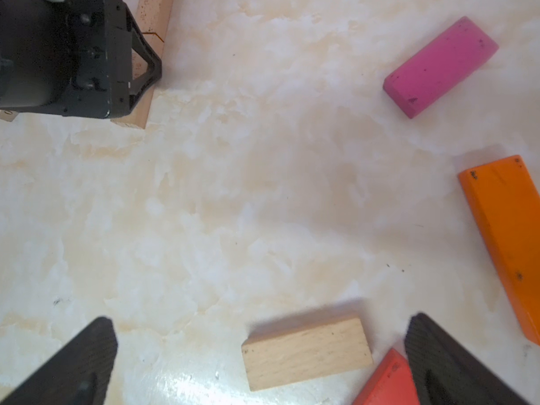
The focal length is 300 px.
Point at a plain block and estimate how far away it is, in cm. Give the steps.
Location: (306, 352)
Edge pixels: (244, 366), (366, 340)
Apparent span = √((366 − 244)² + (366 − 340)²) = 125 px
Real span ≈ 7.5 cm
Depth = focal length × real span / apparent span = 300 × 7.5 / 125 = 18.0 cm
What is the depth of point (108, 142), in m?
0.263
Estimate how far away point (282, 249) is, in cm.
20.6
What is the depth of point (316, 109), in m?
0.219
